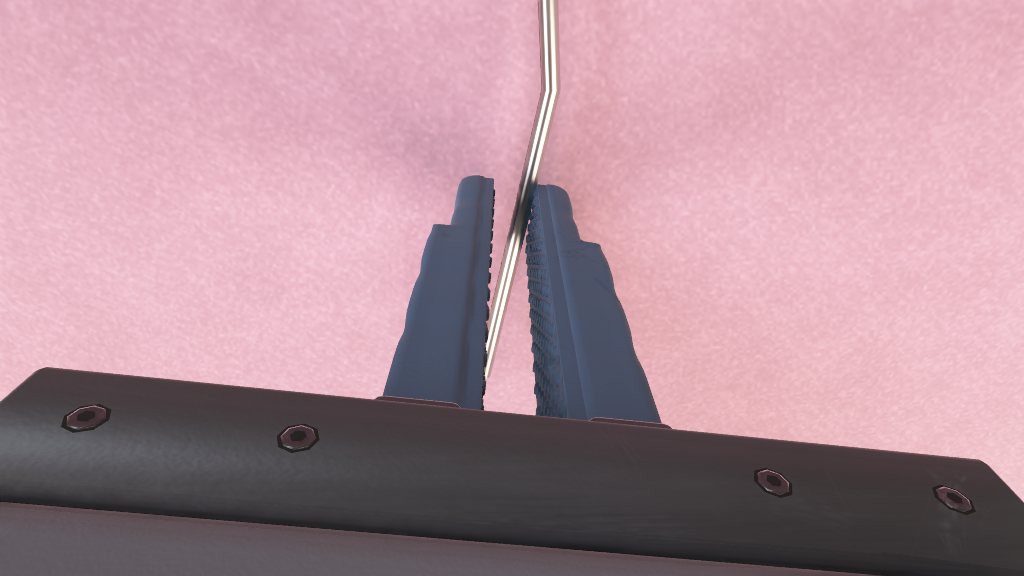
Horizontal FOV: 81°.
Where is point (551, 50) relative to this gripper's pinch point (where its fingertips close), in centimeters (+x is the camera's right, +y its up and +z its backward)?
(1.2, 4.4, 3.0)

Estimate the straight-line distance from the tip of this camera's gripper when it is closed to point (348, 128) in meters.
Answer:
0.066

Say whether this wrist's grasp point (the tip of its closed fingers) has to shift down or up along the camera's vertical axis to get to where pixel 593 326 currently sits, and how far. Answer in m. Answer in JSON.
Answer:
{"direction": "down", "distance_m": 0.033}

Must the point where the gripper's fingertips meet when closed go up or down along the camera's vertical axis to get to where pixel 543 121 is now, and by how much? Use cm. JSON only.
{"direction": "up", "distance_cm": 2.6}

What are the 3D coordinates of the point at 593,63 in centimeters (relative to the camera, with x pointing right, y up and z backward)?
(2.8, 7.6, -20.4)

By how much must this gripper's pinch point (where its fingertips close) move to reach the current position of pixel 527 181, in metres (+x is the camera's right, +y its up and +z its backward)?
(0.006, 0.009, 0.011)

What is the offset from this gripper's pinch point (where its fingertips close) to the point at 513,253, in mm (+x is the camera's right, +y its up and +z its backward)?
(1, -14, -1)

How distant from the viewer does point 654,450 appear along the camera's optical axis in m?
0.078

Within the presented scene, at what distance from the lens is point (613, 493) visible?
2.77 inches

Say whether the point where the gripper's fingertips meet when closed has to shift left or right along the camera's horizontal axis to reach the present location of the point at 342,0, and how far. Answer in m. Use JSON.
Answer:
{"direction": "left", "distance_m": 0.054}

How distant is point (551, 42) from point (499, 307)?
9.1cm

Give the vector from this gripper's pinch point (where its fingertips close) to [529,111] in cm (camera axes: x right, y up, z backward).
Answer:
(0.7, 3.6, -0.5)

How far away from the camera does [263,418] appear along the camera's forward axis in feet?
0.240

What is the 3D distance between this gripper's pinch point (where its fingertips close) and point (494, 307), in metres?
0.035

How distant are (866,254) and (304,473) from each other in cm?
23.9

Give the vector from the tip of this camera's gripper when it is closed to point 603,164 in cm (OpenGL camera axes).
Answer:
(3.4, 2.0, -1.4)

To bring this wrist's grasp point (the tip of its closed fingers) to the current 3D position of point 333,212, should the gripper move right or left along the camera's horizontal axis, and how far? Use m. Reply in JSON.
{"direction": "left", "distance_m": 0.068}

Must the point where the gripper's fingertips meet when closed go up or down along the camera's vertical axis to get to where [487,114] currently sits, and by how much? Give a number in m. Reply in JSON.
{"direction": "up", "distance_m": 0.035}

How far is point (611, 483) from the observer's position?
0.072m
